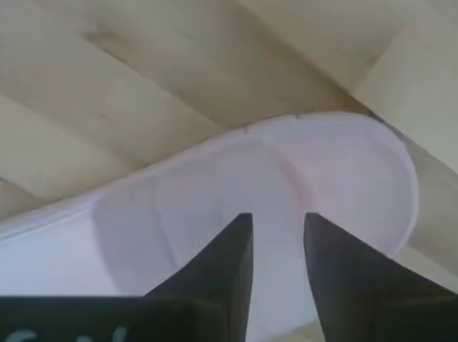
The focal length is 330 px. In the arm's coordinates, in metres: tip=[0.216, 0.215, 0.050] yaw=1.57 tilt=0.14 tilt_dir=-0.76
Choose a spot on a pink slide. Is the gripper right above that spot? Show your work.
Pink slide: at (98, 245)
Going straight down, the gripper lands at: (285, 148)
Offset right in the image ≈ -0.102 m
Offset up in the image ≈ -0.056 m
Image right, in the arm's axes = (cos(yaw), sin(yaw)) = (cos(1.57), sin(1.57)) = (0.001, 1.000)
Image up, in the arm's axes = (-sin(yaw), cos(yaw)) = (-1.000, 0.001)
Move = offset right · image right + offset up · image up = -0.102 · (0.001, 1.000) + (-0.056) · (-1.000, 0.001) = (0.056, -0.102) m
New position = tip + move = (0.216, 0.215) + (0.056, -0.102) = (0.272, 0.113) m
Distance to move = √(0.056² + (-0.102)²) = 0.116 m
Lined up (within 0.02 m)? 0.116 ≥ 0.02, so no
